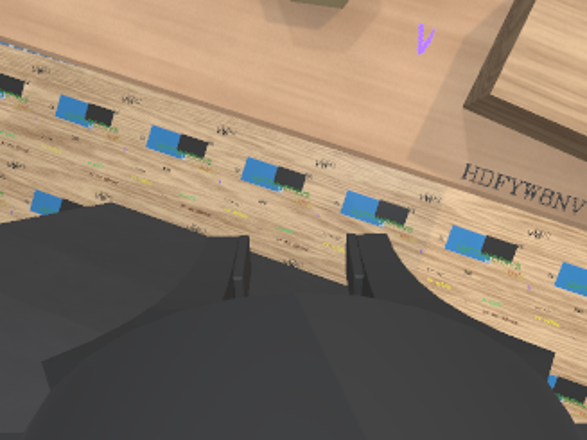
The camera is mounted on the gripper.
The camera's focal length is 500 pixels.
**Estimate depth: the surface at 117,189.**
106.6 centimeters

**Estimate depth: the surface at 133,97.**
103.4 centimeters

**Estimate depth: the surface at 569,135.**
13.3 centimeters

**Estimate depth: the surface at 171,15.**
17.7 centimeters

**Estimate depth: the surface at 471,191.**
17.0 centimeters

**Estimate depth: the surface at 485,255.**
96.9 centimeters

